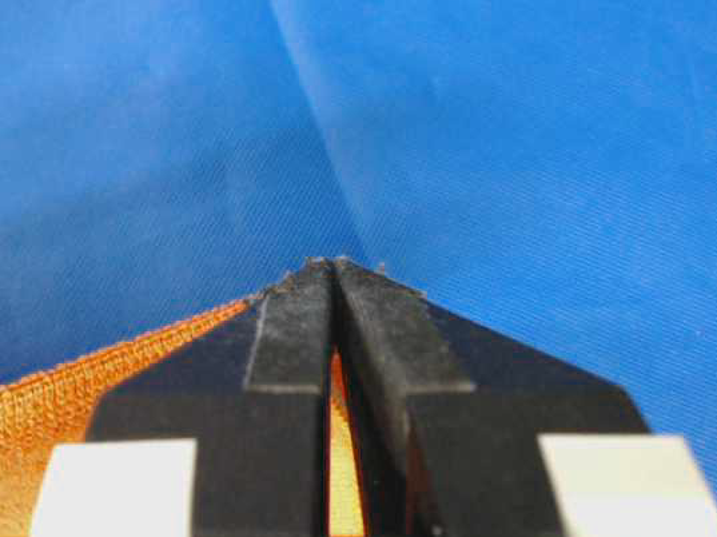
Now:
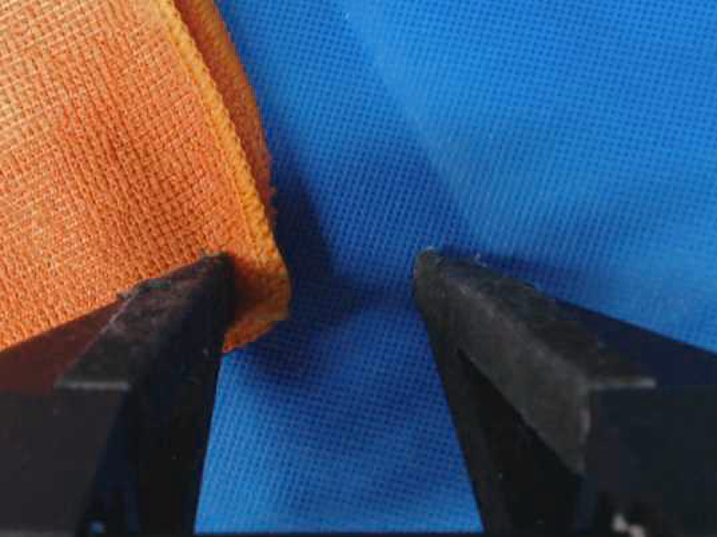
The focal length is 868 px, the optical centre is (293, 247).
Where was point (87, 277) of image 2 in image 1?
out of view
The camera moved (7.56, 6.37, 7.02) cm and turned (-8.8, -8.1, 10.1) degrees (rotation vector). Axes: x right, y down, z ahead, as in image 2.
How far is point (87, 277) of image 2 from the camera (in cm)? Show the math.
Match in image 1: out of view, so can't triangulate
Estimated depth ≈ 17.6 cm
